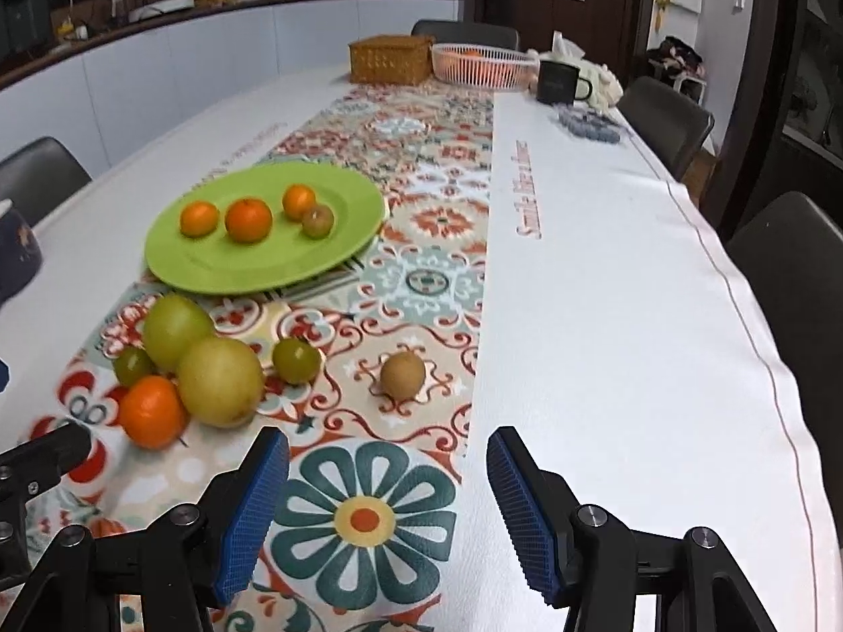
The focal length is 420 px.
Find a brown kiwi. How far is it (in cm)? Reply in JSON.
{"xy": [401, 376], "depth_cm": 22.2}
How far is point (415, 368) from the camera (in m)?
0.224
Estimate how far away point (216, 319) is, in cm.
28.1
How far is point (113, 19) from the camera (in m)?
1.008
